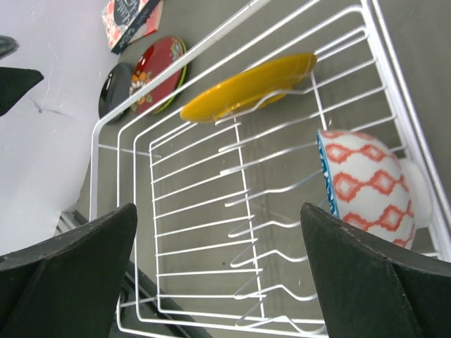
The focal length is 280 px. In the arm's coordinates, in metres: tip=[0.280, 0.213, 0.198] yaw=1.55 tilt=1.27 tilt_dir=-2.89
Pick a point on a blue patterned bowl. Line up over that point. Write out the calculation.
Blue patterned bowl: at (367, 186)
Going straight down, the gripper lands at: (333, 231)
Offset right in the image: about 0.062 m
Offset up in the image: about 0.014 m
Image right, in the arm's axes = (cos(yaw), sin(yaw)) = (cos(1.55), sin(1.55)) = (0.021, 1.000)
Image up, in the arm's axes = (-sin(yaw), cos(yaw)) = (-1.000, 0.021)
Move = offset right * image right + offset up * image up = 0.062 * (0.021, 1.000) + 0.014 * (-1.000, 0.021) = (-0.013, 0.062) m
Target = tip + move = (0.280, 0.213) + (-0.013, 0.062) = (0.267, 0.275) m
Length of the move = sqrt((-0.013)^2 + 0.062^2) = 0.063 m
Already lined up (within 0.02 m)? 0.063 >= 0.02, so no
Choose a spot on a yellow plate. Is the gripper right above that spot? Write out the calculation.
Yellow plate: at (246, 85)
Going straight down, the gripper lands at: (333, 231)
Offset right in the image: about -0.019 m
Offset up in the image: about 0.114 m
Image right, in the arm's axes = (cos(yaw), sin(yaw)) = (cos(1.55), sin(1.55)) = (0.021, 1.000)
Image up, in the arm's axes = (-sin(yaw), cos(yaw)) = (-1.000, 0.021)
Move = offset right * image right + offset up * image up = -0.019 * (0.021, 1.000) + 0.114 * (-1.000, 0.021) = (-0.114, -0.017) m
Target = tip + move = (0.280, 0.213) + (-0.114, -0.017) = (0.166, 0.196) m
Length of the move = sqrt((-0.114)^2 + (-0.017)^2) = 0.115 m
Lined up (within 0.02 m)? 0.115 >= 0.02, so no
